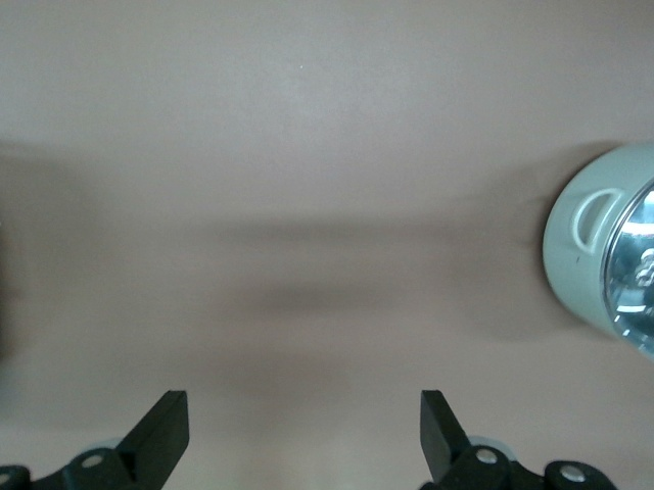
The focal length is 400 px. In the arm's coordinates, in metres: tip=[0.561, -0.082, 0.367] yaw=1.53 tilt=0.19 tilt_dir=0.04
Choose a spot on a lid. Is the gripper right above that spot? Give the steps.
Lid: pixel (629, 257)
Where the gripper would land: (317, 218)
Error right in the picture ≈ 0.329 m
Error up in the picture ≈ -0.022 m
Picture right, in the arm's axes = (cos(yaw), sin(yaw)) = (cos(1.53), sin(1.53)) = (0.041, 0.999)
Picture up, in the arm's axes = (-sin(yaw), cos(yaw)) = (-0.999, 0.041)
Move = error right · picture right + error up · picture up = 0.329 · (0.041, 0.999) + (-0.022) · (-0.999, 0.041) = (0.035, 0.328) m
New position = tip + move = (0.561, -0.082) + (0.035, 0.328) = (0.596, 0.246) m
Distance to move = √(0.035² + 0.328²) = 0.330 m
Lined up (within 0.02 m)? 0.330 ≥ 0.02, so no
